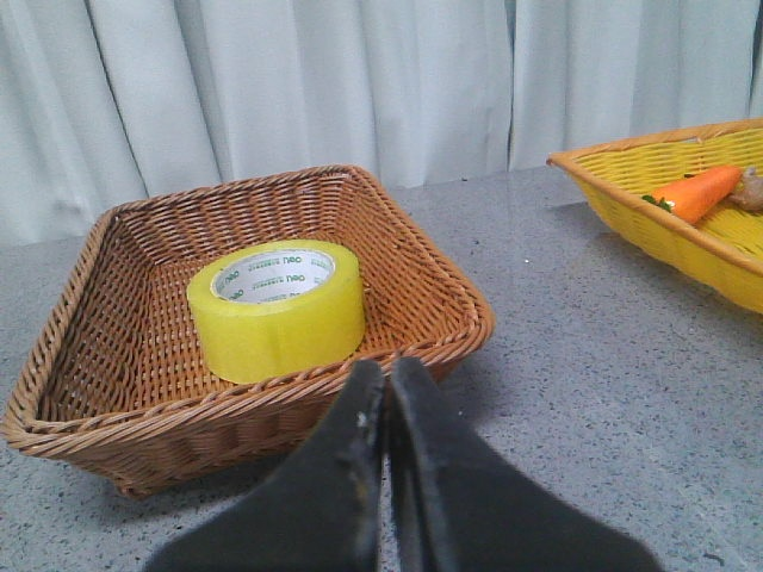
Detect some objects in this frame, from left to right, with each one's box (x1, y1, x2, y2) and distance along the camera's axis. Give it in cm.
brown wicker basket: [2, 166, 495, 498], 36.1 cm
yellow tape roll: [187, 240, 365, 384], 33.6 cm
yellow basket: [547, 118, 763, 313], 35.2 cm
orange carrot: [643, 166, 743, 224], 48.8 cm

